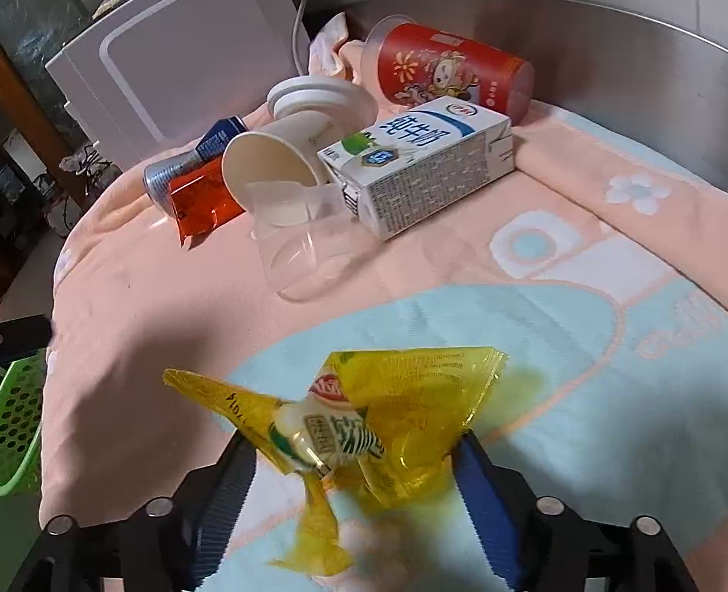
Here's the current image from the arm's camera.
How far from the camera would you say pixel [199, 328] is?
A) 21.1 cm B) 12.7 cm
A
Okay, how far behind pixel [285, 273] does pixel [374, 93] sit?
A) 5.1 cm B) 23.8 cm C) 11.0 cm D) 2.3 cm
A
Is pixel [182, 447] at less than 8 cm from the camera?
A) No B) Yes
A
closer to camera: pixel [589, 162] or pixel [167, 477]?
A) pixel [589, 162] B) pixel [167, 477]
B
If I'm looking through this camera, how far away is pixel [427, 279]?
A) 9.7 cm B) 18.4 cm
B
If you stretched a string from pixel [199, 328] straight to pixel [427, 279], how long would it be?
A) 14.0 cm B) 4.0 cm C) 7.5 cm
A
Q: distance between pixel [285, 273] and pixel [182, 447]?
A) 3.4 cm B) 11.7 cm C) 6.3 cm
B
